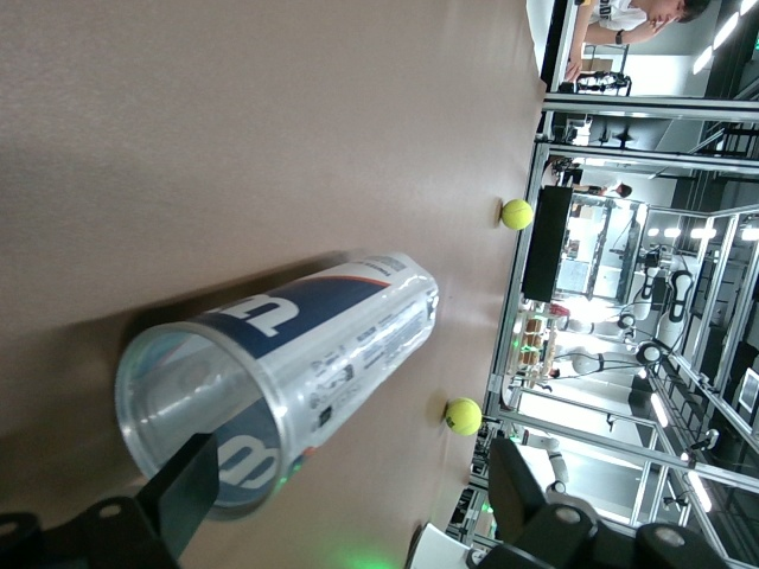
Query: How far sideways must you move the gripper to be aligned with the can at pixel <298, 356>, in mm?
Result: 21 left
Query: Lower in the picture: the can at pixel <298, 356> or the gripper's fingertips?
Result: the gripper's fingertips
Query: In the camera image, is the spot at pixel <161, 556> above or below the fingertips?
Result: below
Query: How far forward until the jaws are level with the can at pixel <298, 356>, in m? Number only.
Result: 0.009
